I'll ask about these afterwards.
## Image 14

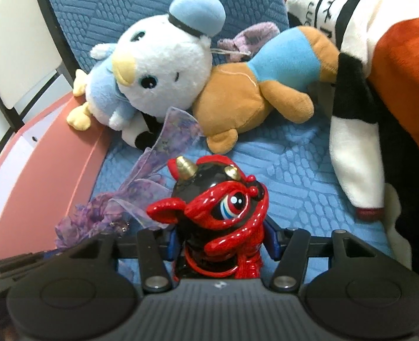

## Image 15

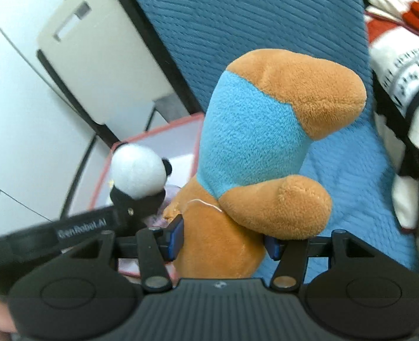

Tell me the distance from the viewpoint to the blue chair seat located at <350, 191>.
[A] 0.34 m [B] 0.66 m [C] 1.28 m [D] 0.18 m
A
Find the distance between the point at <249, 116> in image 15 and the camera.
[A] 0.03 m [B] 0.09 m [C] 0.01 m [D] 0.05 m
B
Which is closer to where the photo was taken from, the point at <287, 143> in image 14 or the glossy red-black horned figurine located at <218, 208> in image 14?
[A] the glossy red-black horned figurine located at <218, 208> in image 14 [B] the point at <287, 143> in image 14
A
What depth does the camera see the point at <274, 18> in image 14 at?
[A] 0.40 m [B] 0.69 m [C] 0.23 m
C
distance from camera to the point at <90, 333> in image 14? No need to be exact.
0.04 m
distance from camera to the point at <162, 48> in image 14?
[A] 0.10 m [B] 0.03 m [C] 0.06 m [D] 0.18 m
D
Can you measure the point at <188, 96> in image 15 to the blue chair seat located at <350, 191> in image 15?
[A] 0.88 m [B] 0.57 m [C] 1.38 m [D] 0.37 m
D
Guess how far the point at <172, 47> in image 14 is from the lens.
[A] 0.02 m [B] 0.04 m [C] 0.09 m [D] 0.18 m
D
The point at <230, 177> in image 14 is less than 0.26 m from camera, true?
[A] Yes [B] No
A
